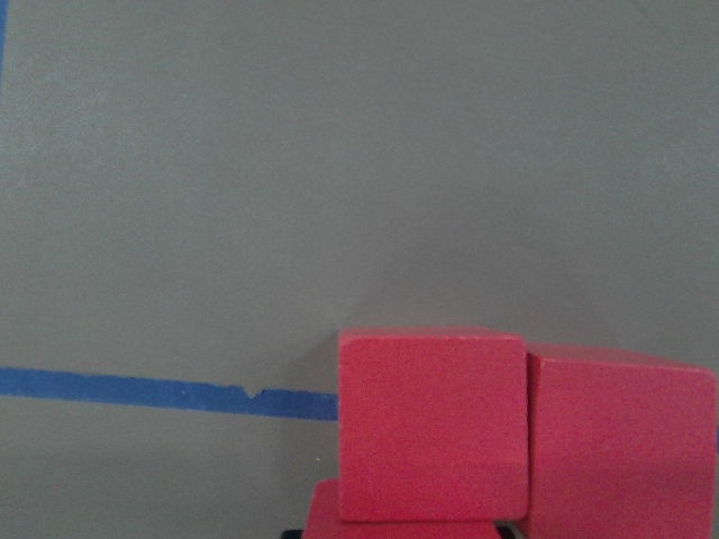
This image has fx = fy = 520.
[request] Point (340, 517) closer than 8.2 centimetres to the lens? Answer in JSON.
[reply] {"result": false}
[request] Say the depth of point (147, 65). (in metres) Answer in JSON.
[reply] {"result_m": 0.188}
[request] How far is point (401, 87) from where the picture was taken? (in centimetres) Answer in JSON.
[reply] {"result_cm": 19.1}
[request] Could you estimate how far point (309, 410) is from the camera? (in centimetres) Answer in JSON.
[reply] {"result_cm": 18.7}
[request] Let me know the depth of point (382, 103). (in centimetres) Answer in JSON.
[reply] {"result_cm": 19.0}
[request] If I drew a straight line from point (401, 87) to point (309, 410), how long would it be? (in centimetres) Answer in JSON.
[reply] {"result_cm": 12.2}
